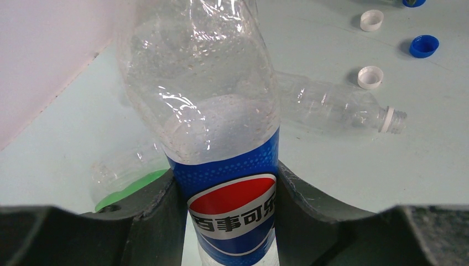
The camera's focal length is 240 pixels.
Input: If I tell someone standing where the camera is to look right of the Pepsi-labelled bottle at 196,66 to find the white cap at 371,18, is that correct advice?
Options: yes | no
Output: yes
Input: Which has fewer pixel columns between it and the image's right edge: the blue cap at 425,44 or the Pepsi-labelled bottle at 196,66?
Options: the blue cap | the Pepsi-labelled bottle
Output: the blue cap
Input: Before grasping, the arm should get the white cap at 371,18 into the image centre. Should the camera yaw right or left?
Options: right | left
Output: right
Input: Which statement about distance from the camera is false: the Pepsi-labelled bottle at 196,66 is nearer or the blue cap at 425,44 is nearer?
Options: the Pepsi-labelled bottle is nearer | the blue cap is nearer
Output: the blue cap is nearer
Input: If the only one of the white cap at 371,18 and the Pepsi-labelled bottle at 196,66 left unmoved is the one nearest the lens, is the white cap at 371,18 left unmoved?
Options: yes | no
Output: no
